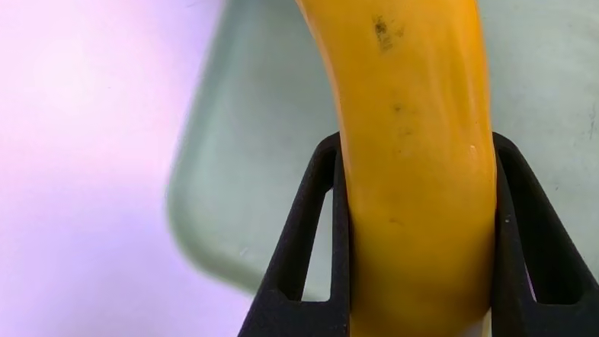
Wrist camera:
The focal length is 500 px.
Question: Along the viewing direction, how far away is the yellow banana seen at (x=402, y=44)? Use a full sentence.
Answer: Looking through the camera, the yellow banana seen at (x=402, y=44) is about 3.2 in away.

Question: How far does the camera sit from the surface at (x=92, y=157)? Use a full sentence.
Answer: The distance from the camera to the surface at (x=92, y=157) is 10.2 in.

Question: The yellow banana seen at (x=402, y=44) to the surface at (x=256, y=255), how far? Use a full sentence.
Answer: The distance from the yellow banana seen at (x=402, y=44) to the surface at (x=256, y=255) is 6.7 in.

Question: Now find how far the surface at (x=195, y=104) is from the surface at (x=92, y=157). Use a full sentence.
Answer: Between the surface at (x=92, y=157) and the surface at (x=195, y=104), the distance is 2.4 in.

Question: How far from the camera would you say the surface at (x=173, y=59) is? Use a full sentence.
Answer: The z-distance from the camera to the surface at (x=173, y=59) is 9.4 in.

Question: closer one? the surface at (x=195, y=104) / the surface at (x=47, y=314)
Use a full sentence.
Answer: Between the surface at (x=47, y=314) and the surface at (x=195, y=104), the nearer to the camera turns out to be the surface at (x=195, y=104).

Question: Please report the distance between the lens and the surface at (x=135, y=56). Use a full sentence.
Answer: In camera coordinates, the surface at (x=135, y=56) has a depth of 9.6 in.

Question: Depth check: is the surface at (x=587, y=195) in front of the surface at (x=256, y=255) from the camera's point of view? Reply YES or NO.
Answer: YES

